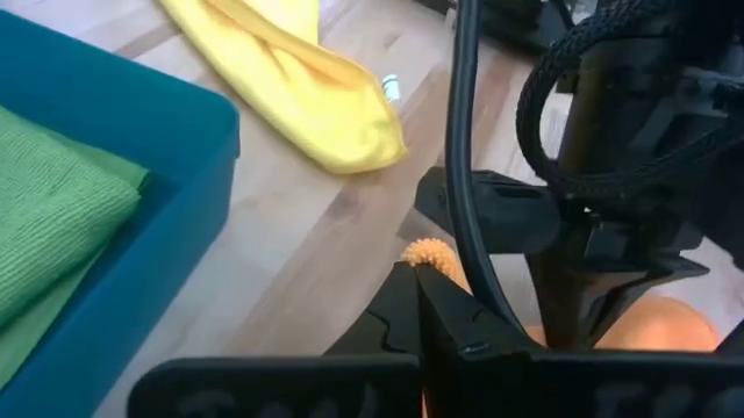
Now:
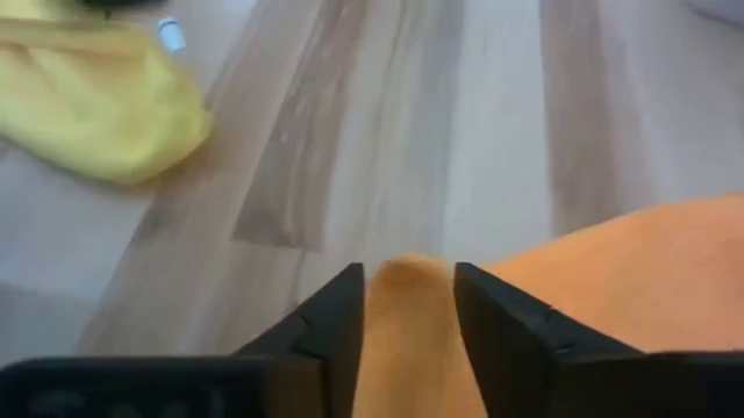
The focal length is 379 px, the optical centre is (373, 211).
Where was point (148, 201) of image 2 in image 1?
[339, 188]
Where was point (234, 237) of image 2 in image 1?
[397, 236]
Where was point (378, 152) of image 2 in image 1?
hidden
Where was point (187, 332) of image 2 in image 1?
[362, 286]
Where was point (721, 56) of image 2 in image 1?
[714, 243]
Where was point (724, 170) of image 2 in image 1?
[705, 314]
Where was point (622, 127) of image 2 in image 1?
hidden
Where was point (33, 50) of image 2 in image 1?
[277, 50]
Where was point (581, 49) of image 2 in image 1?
hidden
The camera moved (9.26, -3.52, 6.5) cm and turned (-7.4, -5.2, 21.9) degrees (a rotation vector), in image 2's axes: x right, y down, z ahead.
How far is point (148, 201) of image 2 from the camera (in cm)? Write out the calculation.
Same point in image 1: (339, 188)
Lens distortion: small
Corrected for the turn = (339, 188) rotated by (7.4, 5.2, -21.9) degrees = (357, 148)
Disparity in x = 357 - 148 = 209 px
Pixels from centre = 357 - 373 = -16 px
Depth = (focal length × move right - pixels from centre × move ahead) / disparity = (379 × 9.26 - (-16) × 6.5) / 209 = (3509.54 - (-104)) / 209 = 3613.54 / 209 = 17.3 cm
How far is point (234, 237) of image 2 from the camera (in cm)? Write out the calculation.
Same point in image 1: (397, 236)
Lens distortion: small
Corrected for the turn = (397, 236) rotated by (7.4, 5.2, -21.9) degrees = (429, 171)
Disparity in x = 429 - 234 = 195 px
Pixels from centre = 429 - 373 = 56 px
Depth = (focal length × move right - pixels from centre × move ahead) / disparity = (379 × 9.26 - 56 × 6.5) / 195 = (3509.54 - 364) / 195 = 3145.54 / 195 = 16.1 cm
